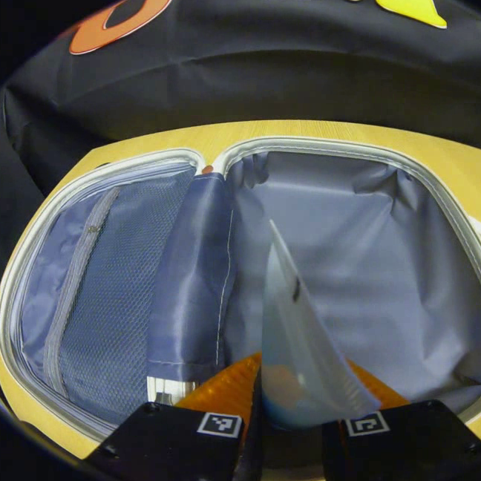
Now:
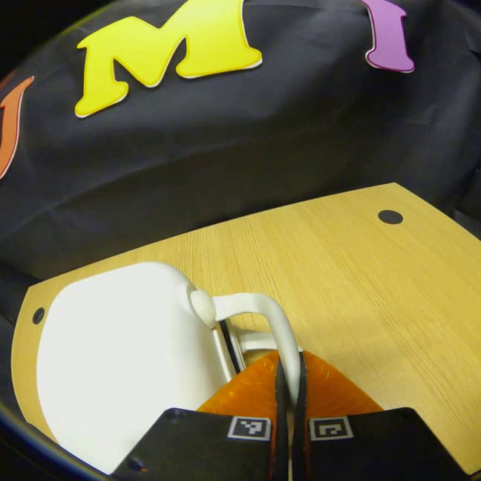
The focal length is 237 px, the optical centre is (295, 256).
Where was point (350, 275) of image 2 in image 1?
out of view
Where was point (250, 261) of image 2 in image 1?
hidden
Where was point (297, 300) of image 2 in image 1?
hidden
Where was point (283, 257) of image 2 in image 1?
[433, 172]
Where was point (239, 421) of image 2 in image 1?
on the gripper
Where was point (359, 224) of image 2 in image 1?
out of view
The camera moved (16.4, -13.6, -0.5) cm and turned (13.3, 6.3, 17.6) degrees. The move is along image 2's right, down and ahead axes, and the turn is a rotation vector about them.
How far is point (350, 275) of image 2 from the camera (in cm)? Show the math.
Same point in image 1: out of view, so can't triangulate
Depth ≈ 34.9 cm
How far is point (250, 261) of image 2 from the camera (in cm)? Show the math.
Same point in image 1: hidden, so can't triangulate
Depth ≈ 37.9 cm
